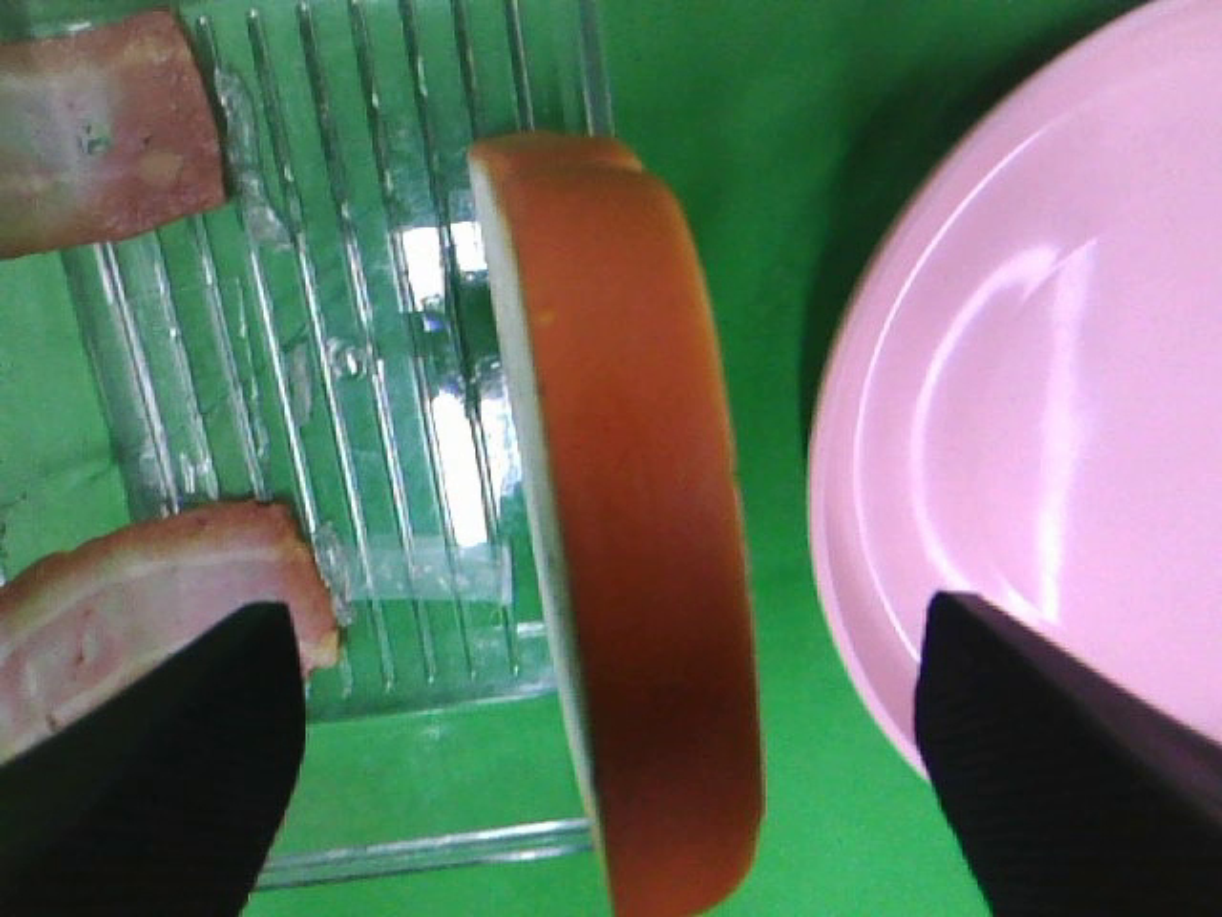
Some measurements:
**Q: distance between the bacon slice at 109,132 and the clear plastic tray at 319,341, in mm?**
Close to 62mm.

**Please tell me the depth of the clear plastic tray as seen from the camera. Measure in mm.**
It's roughly 223mm from the lens.

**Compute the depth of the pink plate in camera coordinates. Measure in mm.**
223mm from the camera.

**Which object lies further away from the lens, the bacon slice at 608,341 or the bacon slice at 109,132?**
The bacon slice at 109,132, I'd say.

